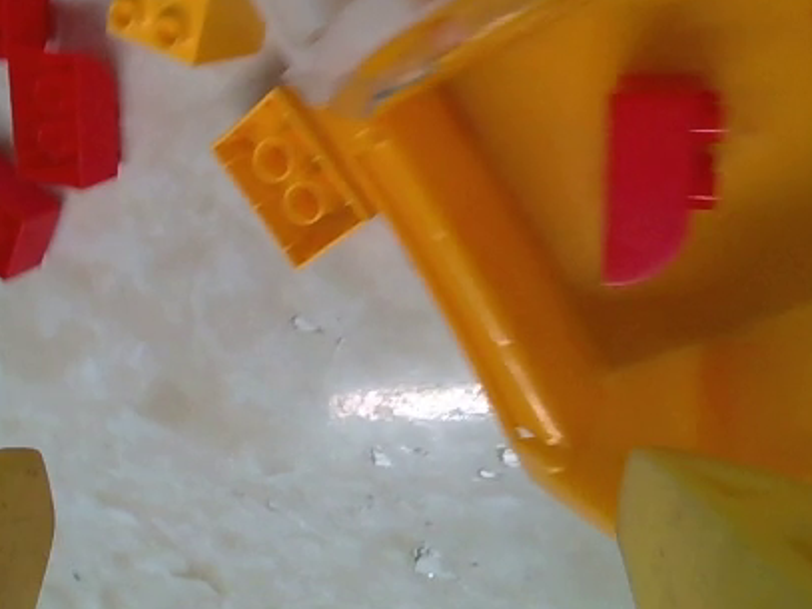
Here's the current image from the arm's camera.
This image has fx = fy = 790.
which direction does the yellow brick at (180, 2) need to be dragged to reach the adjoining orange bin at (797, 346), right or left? right
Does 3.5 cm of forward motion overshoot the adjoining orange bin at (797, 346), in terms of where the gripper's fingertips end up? No
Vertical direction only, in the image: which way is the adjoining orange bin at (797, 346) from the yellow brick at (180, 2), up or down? down
